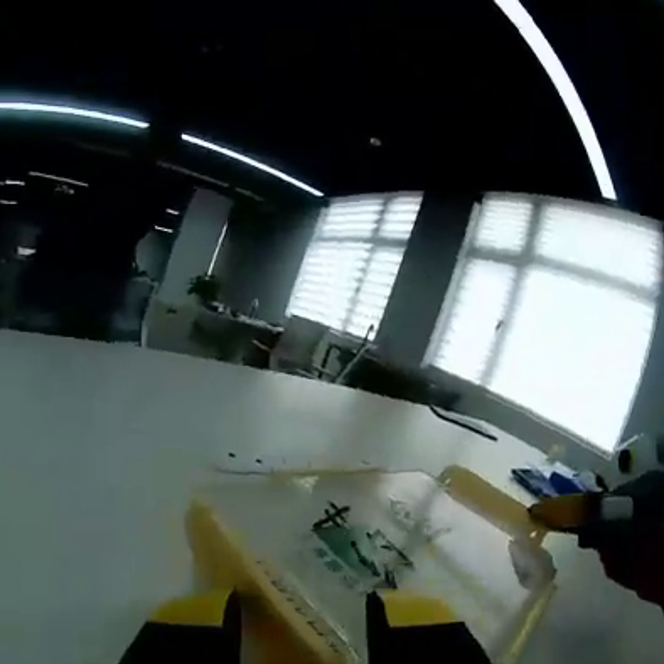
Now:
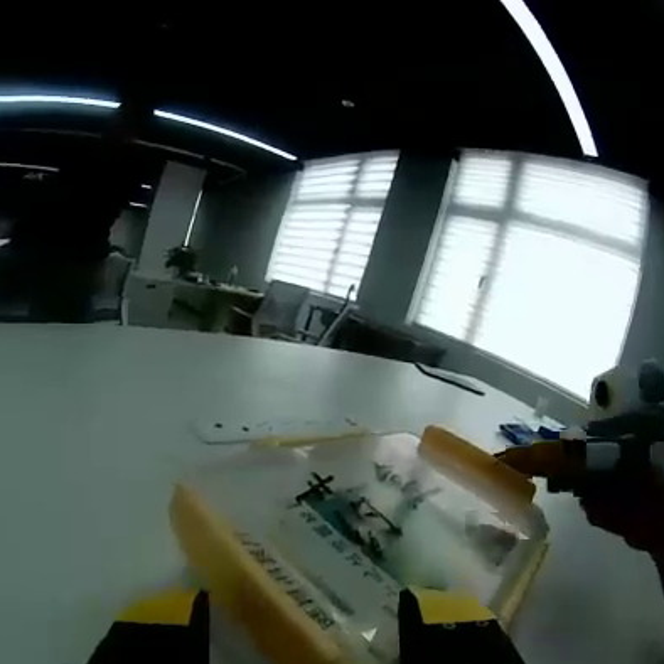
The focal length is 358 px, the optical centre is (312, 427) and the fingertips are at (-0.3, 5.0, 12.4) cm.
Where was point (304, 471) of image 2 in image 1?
[320, 499]
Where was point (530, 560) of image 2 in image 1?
[538, 600]
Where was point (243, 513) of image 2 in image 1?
[258, 536]
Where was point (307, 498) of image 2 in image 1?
[323, 525]
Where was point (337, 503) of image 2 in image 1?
[353, 533]
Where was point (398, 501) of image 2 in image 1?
[411, 536]
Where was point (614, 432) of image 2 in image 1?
[629, 490]
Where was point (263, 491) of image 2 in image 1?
[279, 516]
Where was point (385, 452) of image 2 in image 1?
[399, 489]
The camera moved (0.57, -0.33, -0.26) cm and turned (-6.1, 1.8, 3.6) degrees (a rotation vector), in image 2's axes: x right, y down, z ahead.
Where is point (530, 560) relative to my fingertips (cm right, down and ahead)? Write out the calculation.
Same point in image 1: (538, 600)
Lens distortion: too large to triangulate
Depth by eye ≈ 17.5 cm
Right of the camera ≈ 13.1 cm
Down from the camera ≈ 8.0 cm
From the fingertips = (right, down, depth) − fingertips = (13.1, 8.0, 17.5) − (-0.3, 5.0, 12.4) = (13.4, 3.0, 5.1) cm
Between the fingers? no
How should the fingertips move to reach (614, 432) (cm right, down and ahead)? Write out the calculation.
Same point in image 1: (629, 490)
Lens distortion: too large to triangulate
Depth by eye ≈ 20.7 cm
Right of the camera ≈ 23.9 cm
Down from the camera ≈ 0.4 cm
From the fingertips = (right, down, depth) − fingertips = (23.9, 0.4, 20.7) − (-0.3, 5.0, 12.4) = (24.2, -4.6, 8.3) cm
Between the fingers? no
